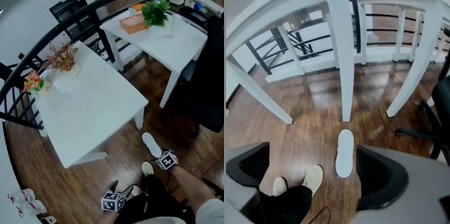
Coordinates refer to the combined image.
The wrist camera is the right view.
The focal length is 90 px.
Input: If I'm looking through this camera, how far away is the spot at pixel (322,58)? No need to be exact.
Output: Approximately 44 in.
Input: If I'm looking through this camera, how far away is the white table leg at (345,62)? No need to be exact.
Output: Approximately 11 in.
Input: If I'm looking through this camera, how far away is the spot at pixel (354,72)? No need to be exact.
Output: Approximately 41 in.
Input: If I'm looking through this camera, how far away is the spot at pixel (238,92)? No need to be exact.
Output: Approximately 46 in.
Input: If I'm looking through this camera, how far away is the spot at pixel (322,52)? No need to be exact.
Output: Approximately 39 in.
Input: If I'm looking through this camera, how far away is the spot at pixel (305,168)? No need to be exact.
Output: Approximately 22 in.
